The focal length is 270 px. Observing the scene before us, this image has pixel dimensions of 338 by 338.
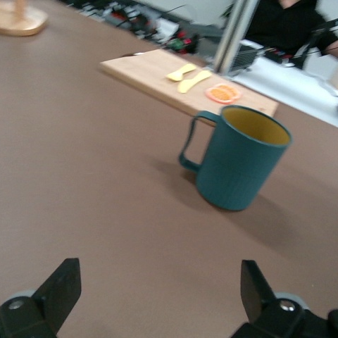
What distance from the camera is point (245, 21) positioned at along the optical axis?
0.631 meters

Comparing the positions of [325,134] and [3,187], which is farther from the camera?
[325,134]

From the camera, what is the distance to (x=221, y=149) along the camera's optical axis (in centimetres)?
28.0

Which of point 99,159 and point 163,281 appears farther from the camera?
point 99,159

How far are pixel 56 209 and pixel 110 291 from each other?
3.64 inches

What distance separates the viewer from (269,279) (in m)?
0.254

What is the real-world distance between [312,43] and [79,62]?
1315 mm

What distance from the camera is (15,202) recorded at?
9.63 inches

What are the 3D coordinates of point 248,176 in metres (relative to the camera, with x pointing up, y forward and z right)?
(-0.008, 0.282, 0.083)

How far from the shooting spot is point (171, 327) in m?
0.197

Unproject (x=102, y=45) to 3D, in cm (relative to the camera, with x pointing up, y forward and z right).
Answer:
(29.3, 65.1, -15.9)

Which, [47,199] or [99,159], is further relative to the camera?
[99,159]

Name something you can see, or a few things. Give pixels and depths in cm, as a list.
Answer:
- cup (242, 157): 27.0 cm

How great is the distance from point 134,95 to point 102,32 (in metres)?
0.367

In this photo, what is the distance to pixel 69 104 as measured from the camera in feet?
1.316

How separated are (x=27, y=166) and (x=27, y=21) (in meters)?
0.480

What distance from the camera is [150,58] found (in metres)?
0.625

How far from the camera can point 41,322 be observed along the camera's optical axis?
0.294ft
